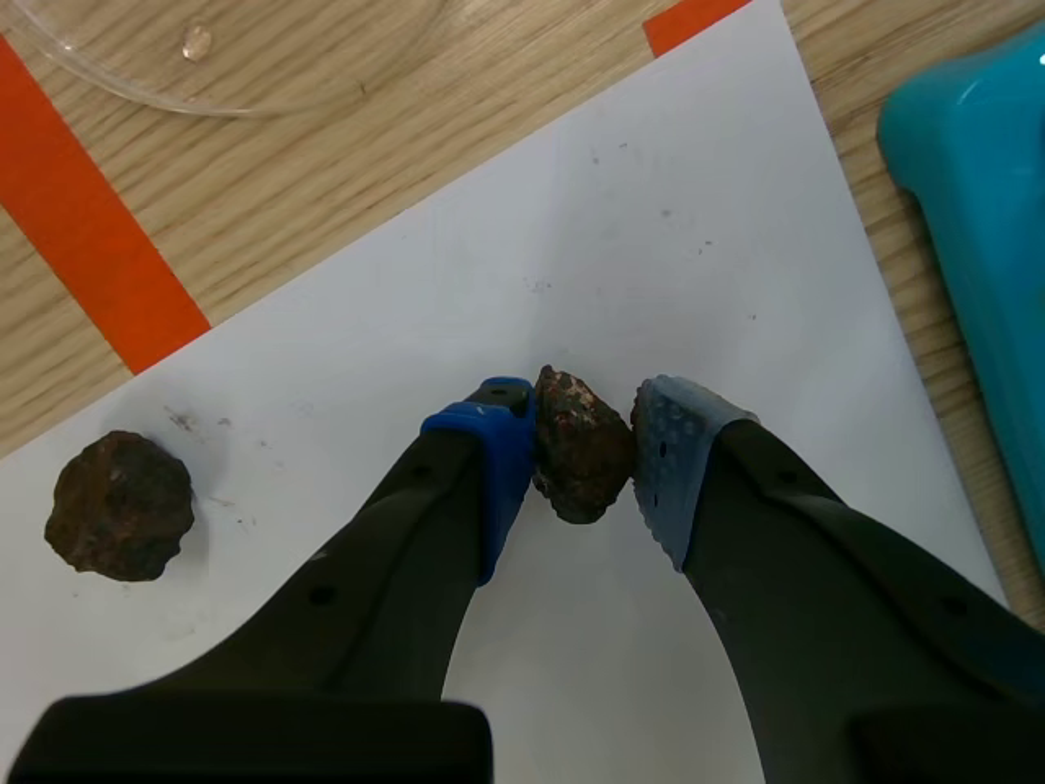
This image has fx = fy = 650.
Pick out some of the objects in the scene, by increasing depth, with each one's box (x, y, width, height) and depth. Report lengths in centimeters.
teal plastic container: [878, 23, 167, 549], 10.1 cm
clear glass dish: [0, 0, 447, 116], 10.9 cm
orange tape strip: [0, 36, 209, 336], 11.6 cm
white paper sheet: [0, 0, 1001, 784], 11.8 cm

